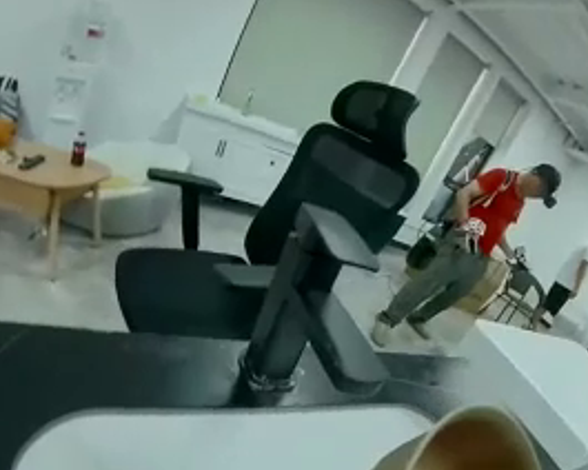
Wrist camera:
Prompt: Which sits in front relative to the camera, point (278,411) or point (451,318)?
Response: point (278,411)

Prompt: If you measured straight from point (555,431) to point (584,78) with a ruler, what would you get?
Response: 4.17 m

Prompt: between point (555,431) and point (584,78) which is further from camera
Response: point (584,78)

Prompt: Depth to point (274,89), please.
Response: 3.24 m

Prompt: How far is point (198,69) located from point (294,171)?
Response: 2.21 m

